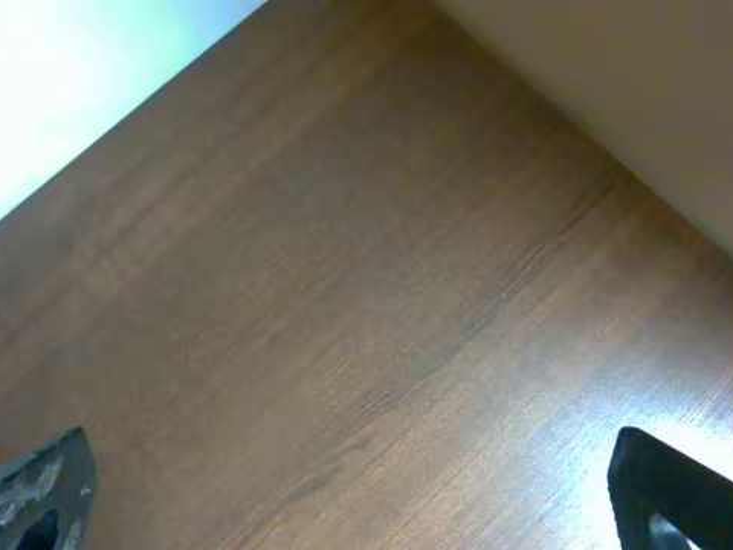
Input: How much is the distance from the spot at (191, 89) to the spot at (25, 156) (meters)? Leave out the unit.
Output: 0.178
Input: is the spot at (338, 234) closer than 0.34 m to the camera
Output: No
Input: Straight-line distance, the spot at (338, 234) to the spot at (100, 202) (meters)? Leave out the unit.
Output: 0.252
Input: How far off is the spot at (25, 156) from whoever took this picture (meters)? Leave out the unit.
Output: 0.471
Input: How far is the spot at (732, 405) from the spot at (645, 407) (meters)? Leave out the unit.
Output: 0.080
Input: Work out whether the spot at (645, 407) or the spot at (191, 89) is the more distant one.
Output: spot at (191, 89)
Input: Estimate how far from the lens the spot at (100, 202) is. I need it in meters. Leave out the unit.
Output: 0.508
